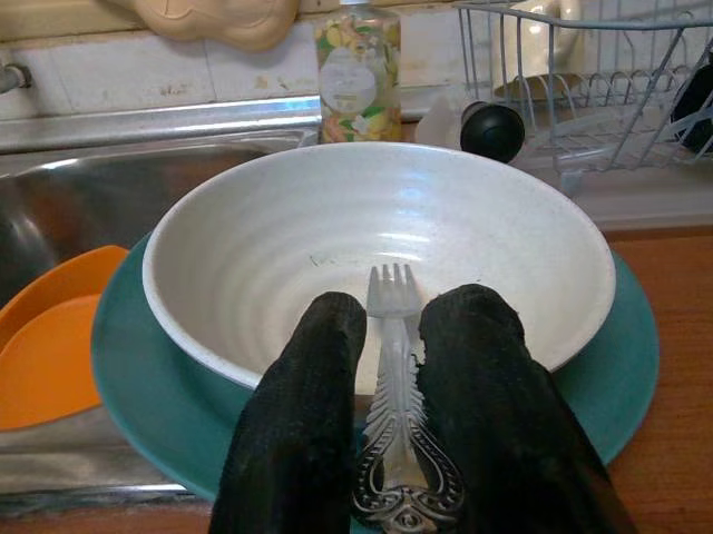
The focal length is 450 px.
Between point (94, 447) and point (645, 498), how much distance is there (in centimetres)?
20.2

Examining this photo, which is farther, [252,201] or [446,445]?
[252,201]

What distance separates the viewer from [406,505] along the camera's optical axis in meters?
0.070

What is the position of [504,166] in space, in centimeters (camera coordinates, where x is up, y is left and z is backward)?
(4.3, -6.7, -20.1)

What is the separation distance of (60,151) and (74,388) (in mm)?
313

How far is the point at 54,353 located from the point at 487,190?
386 mm

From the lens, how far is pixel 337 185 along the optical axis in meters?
0.227

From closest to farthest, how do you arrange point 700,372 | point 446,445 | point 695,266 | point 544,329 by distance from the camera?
point 446,445
point 544,329
point 700,372
point 695,266

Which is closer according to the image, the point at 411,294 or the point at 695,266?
the point at 411,294

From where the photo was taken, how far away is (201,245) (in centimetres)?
18.3

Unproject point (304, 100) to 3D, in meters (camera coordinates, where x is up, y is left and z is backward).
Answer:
(0.193, 0.062, -0.534)

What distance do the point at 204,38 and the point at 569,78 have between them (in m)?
0.398

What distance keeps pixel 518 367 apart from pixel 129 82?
0.614 m

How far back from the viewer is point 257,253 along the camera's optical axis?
20.9cm

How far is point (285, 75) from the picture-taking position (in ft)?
1.757

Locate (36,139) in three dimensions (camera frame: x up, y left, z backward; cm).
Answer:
(15.0, 39.2, -54.6)

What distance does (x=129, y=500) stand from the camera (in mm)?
157

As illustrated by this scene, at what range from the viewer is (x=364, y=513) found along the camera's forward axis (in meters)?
0.069

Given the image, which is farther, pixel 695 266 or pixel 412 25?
pixel 412 25

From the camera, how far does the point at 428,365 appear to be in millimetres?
83

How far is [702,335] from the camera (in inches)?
8.11

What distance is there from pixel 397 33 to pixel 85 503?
0.407 m

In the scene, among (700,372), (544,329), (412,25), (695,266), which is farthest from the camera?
(412,25)
